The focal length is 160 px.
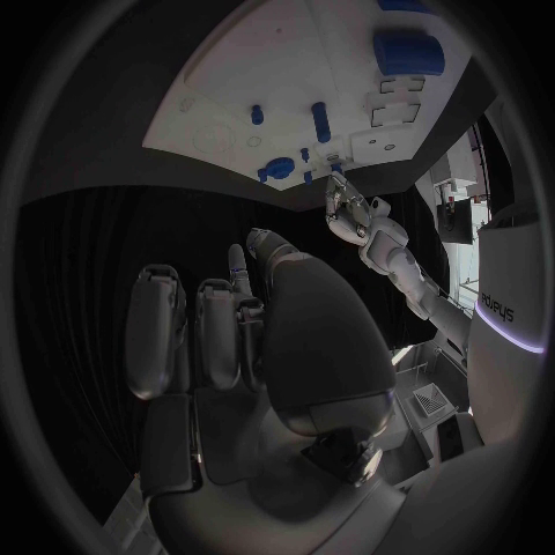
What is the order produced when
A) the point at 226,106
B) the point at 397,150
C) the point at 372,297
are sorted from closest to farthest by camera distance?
the point at 226,106 < the point at 397,150 < the point at 372,297

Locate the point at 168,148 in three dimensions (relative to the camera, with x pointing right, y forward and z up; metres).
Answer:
(-0.152, 0.162, 0.147)

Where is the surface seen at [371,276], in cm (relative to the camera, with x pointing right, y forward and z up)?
(71.5, 100.7, -0.3)

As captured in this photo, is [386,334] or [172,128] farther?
[386,334]

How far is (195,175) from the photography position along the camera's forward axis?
0.264 metres

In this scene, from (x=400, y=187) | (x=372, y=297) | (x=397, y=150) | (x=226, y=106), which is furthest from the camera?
(x=372, y=297)

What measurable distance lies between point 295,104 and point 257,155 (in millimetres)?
131

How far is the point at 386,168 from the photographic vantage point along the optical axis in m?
0.330

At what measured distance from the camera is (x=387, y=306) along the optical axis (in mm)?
1028

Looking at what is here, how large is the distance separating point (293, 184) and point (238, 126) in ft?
0.924

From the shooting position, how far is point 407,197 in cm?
102.8

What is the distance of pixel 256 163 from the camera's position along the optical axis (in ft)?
0.907

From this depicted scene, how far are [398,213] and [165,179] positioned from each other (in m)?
1.617

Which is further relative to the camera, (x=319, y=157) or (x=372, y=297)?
(x=372, y=297)

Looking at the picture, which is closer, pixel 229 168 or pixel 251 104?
pixel 251 104

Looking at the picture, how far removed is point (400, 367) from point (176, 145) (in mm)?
3072

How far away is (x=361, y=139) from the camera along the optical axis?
0.205 meters

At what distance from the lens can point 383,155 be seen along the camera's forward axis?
0.253m

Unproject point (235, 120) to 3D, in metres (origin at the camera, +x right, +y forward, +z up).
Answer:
(-0.050, 0.157, 0.160)

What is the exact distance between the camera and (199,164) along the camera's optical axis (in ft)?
0.766

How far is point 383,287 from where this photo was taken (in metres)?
1.010

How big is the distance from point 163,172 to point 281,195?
40.8cm

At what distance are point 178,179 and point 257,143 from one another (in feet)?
0.567
